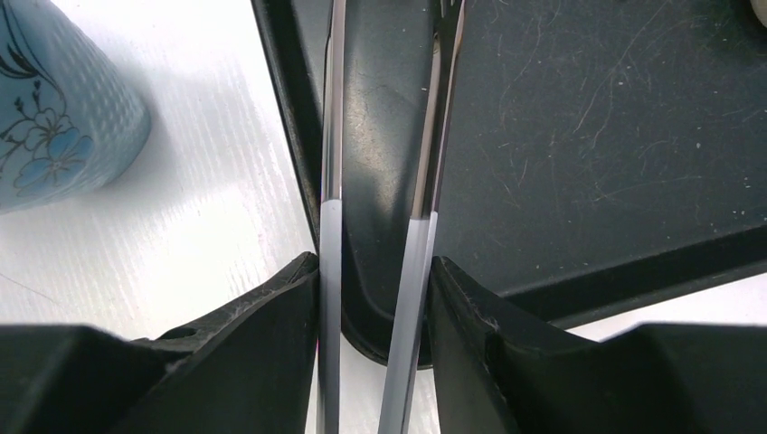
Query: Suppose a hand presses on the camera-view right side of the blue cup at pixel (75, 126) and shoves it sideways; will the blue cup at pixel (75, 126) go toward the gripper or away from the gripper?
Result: away from the gripper
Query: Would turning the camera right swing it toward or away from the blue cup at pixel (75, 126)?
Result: away from
